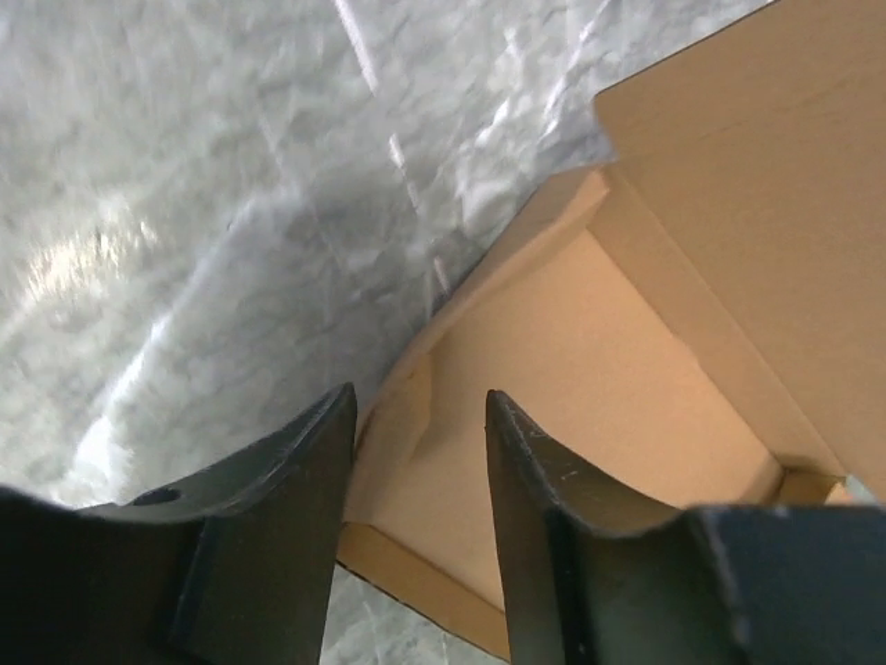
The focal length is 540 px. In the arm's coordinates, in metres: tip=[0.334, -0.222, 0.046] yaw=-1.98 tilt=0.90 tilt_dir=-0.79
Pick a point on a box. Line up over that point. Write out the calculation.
Box: at (679, 308)
Spot straight below the gripper: (392, 388)
Error right in the image ≈ 0.111 m
Error up in the image ≈ 0.025 m
Image right, in the arm's axes = (cos(yaw), sin(yaw)) = (cos(-1.98), sin(-1.98)) = (-0.398, -0.917)
Image up, in the arm's axes = (-sin(yaw), cos(yaw)) = (0.917, -0.398)
Move = error right · image right + error up · image up = 0.111 · (-0.398, -0.917) + 0.025 · (0.917, -0.398) = (-0.021, -0.112) m
Target = tip + move = (0.334, -0.222) + (-0.021, -0.112) = (0.313, -0.334) m
Length of the move = √((-0.021)² + (-0.112)²) = 0.114 m
Lined up before the move (within 0.02 m)? 0.114 ≥ 0.02, so no
